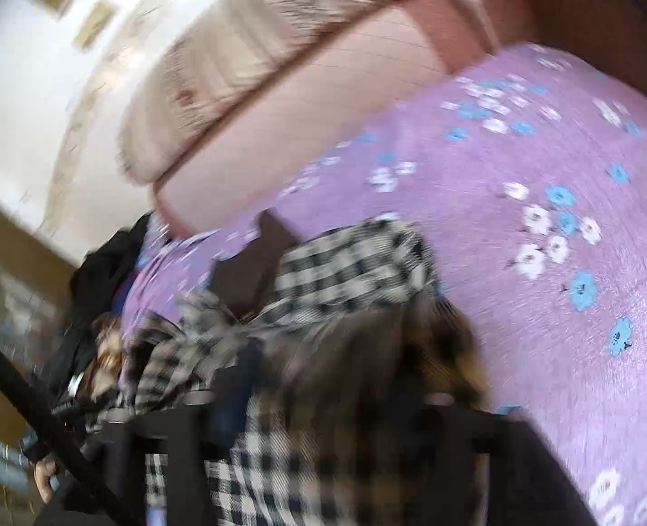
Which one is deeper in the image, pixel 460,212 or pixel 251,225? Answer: Out of pixel 251,225 and pixel 460,212, the one further from the camera is pixel 251,225.
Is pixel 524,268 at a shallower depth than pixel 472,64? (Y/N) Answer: Y
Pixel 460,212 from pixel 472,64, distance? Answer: Between pixel 460,212 and pixel 472,64, the distance is 342mm.
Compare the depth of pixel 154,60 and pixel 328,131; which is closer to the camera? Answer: Comparing how far pixel 154,60 and pixel 328,131 are from the camera, the nearer is pixel 328,131.
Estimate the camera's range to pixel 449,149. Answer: Pixel 449,149 sits 265mm from the camera.
